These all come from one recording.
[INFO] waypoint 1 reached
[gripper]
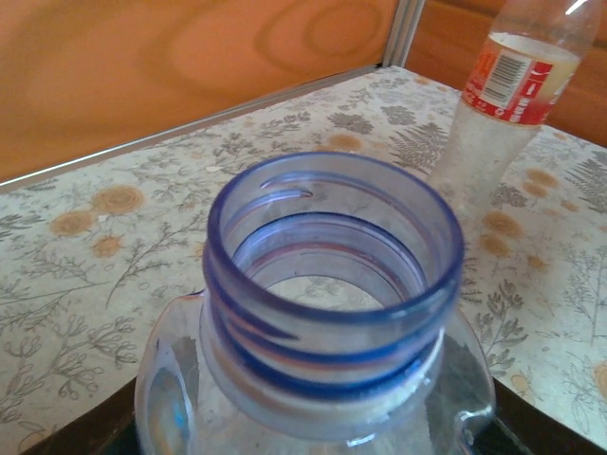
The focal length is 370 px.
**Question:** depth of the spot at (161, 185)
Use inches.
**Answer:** 13.1

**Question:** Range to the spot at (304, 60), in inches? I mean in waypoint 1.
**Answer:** 23.0

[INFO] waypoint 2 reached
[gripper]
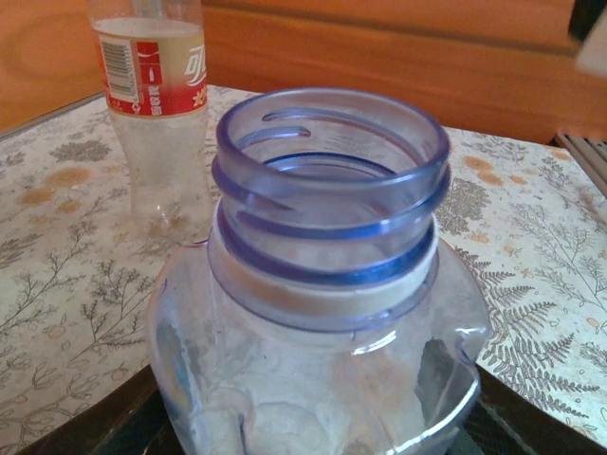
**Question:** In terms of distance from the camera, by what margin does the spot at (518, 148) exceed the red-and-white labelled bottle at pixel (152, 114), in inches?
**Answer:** 13.2

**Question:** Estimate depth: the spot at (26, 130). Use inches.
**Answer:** 17.7

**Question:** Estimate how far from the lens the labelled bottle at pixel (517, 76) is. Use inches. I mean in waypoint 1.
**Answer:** 9.5

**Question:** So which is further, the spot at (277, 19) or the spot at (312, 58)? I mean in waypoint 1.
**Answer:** spot at (312, 58)

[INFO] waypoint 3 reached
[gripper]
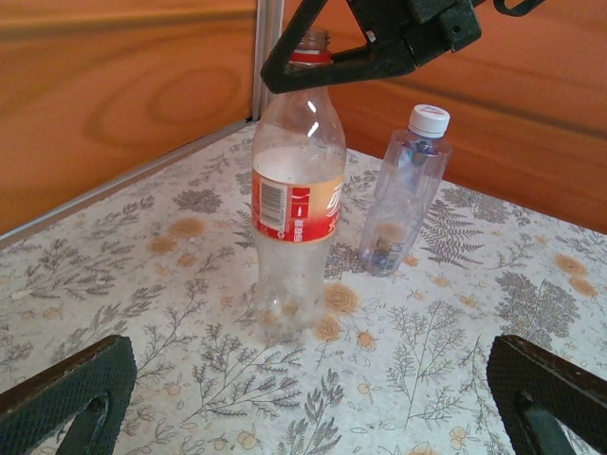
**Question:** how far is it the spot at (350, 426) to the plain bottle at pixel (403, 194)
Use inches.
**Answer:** 7.9

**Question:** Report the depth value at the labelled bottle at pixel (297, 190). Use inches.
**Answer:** 9.3

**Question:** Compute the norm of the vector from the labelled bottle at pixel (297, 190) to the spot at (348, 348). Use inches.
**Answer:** 6.6

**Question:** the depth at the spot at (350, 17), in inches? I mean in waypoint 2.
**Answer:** 23.1

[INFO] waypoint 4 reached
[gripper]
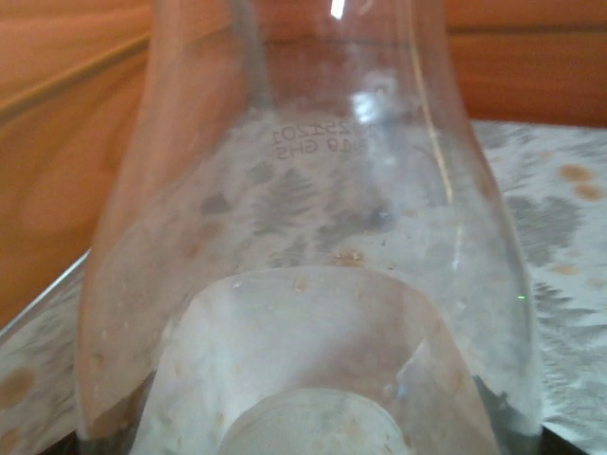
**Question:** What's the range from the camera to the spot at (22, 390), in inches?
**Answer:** 14.0

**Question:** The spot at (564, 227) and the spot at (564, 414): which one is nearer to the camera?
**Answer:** spot at (564, 414)

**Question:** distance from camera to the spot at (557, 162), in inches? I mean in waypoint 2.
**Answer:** 20.7

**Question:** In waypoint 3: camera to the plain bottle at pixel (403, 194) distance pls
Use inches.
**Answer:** 13.6

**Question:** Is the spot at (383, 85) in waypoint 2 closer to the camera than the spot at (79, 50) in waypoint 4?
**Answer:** No

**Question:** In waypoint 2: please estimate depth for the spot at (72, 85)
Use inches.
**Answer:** 22.1

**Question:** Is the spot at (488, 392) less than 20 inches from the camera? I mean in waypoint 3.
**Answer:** Yes

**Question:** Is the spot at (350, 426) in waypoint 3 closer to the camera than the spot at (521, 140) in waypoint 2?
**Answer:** Yes

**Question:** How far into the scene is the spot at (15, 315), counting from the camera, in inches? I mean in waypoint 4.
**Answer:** 17.6

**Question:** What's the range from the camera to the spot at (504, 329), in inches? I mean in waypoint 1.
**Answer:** 10.6

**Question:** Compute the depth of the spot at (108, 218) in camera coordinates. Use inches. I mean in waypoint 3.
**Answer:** 17.0

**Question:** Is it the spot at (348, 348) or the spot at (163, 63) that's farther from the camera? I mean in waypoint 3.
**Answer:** spot at (163, 63)

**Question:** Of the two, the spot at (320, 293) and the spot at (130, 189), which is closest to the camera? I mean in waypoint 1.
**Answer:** spot at (320, 293)

